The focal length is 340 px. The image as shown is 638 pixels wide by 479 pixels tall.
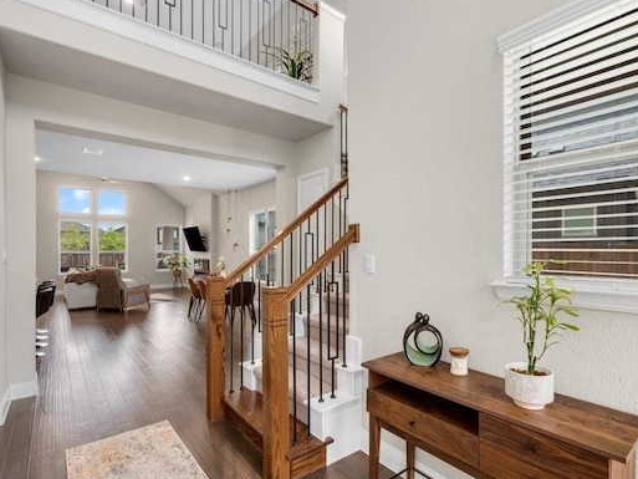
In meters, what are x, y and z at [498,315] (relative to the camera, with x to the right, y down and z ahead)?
(0.91, 0.39, 1.68)

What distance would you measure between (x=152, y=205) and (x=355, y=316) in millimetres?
11504

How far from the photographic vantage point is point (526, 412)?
1.24 m

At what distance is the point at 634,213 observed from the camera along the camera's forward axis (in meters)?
1.31

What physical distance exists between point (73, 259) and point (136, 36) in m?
10.0

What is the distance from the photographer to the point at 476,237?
69.7 inches

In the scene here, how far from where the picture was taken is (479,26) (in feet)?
6.00

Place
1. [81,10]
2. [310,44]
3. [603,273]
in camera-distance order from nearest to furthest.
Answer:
[603,273]
[81,10]
[310,44]

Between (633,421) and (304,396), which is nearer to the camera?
(633,421)

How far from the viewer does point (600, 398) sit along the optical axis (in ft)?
4.31

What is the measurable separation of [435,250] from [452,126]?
70cm

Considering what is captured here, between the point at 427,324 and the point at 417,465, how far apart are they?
36.6 inches

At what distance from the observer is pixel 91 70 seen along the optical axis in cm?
321

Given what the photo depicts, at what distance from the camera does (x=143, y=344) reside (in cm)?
507

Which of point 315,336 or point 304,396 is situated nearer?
point 304,396

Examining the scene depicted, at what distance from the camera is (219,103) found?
3.83m

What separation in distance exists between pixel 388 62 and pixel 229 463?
9.47 ft

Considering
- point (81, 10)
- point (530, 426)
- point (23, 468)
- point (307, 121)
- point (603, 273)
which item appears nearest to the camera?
point (530, 426)

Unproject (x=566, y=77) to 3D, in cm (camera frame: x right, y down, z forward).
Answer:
(108, -70, 149)

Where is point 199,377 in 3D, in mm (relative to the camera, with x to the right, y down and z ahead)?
(-1323, 1546, 3725)

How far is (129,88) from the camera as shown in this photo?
3536mm

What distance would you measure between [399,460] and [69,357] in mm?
4495

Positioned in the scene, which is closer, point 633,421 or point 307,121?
point 633,421
